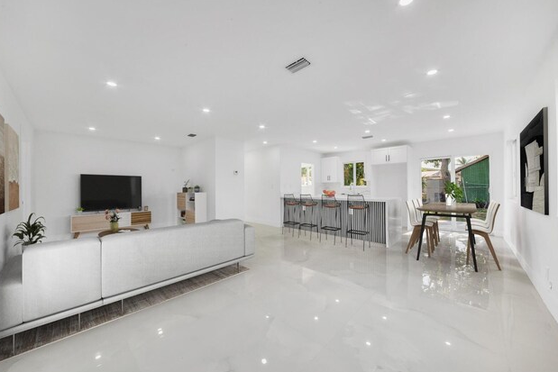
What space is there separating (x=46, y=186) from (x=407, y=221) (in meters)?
9.83

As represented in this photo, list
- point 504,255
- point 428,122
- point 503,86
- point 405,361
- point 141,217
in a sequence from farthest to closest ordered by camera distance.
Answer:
point 141,217 → point 428,122 → point 504,255 → point 503,86 → point 405,361

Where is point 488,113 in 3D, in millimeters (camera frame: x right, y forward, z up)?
(3969, 4405, 1368)

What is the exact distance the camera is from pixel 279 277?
312 cm

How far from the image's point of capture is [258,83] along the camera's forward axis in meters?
3.08

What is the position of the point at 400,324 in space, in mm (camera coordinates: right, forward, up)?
(1095, 2059, -1251)

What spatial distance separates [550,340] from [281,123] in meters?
4.58

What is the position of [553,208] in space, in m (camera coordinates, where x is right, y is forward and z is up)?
(2.68, 2.27, -0.22)

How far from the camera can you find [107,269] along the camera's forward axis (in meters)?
2.16

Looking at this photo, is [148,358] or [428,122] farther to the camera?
[428,122]

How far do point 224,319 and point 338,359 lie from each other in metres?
1.08

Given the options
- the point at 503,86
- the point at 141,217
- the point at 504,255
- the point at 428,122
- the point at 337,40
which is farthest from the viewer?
the point at 141,217

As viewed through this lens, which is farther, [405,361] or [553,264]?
[553,264]

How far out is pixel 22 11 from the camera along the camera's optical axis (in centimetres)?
180

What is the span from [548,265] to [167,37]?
4466mm

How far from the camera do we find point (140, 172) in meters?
6.91

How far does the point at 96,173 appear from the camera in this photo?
618 centimetres

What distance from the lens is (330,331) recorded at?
1.97 meters

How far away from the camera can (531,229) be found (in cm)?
303

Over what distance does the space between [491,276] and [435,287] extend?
41.3 inches

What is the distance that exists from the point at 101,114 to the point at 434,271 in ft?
20.5

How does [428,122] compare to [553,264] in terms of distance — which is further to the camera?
[428,122]

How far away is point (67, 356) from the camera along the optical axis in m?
1.68
